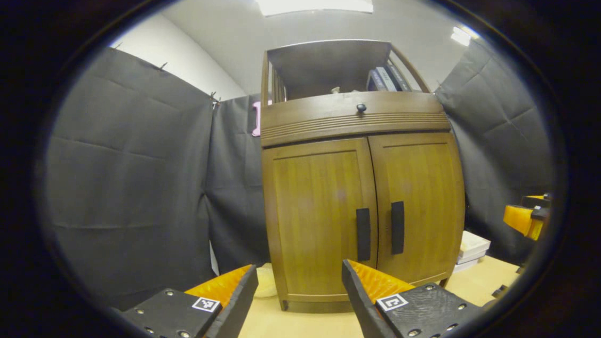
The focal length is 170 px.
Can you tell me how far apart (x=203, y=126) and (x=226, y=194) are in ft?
2.21

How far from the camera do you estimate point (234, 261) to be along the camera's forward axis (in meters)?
0.95

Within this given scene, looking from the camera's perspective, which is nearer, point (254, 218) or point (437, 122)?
point (437, 122)

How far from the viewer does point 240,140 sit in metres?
1.16

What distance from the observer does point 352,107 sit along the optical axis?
41.8 cm

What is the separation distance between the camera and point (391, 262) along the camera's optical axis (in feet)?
1.05

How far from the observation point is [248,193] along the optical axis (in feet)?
3.42

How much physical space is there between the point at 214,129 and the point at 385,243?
1.38m

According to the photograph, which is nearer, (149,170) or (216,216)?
(149,170)

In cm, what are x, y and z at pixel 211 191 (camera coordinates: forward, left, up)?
(106.8, 61.6, -17.1)

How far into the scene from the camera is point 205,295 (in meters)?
0.07

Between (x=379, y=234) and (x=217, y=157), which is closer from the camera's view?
(x=379, y=234)

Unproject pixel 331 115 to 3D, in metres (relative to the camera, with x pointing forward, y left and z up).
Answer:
(0.425, -0.081, 0.159)

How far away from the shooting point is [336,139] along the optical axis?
412mm

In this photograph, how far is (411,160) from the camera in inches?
13.75

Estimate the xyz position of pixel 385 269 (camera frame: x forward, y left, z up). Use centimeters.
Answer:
(32.0, -21.8, -28.0)

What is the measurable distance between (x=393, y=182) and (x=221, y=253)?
1.17m

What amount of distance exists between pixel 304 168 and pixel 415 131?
0.31 meters

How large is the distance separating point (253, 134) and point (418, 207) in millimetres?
1094

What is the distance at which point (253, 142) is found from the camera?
1141 millimetres

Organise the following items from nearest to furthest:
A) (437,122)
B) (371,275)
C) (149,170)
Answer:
(371,275)
(437,122)
(149,170)

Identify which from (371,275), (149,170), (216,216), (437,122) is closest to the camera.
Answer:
(371,275)

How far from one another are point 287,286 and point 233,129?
1188 millimetres
